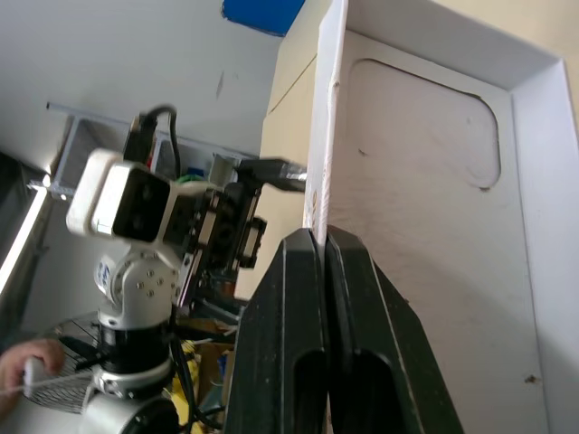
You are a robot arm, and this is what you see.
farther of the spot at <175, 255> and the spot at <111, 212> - the spot at <175, 255>
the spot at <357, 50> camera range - 14.0 centimeters
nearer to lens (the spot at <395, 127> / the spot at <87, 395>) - the spot at <395, 127>
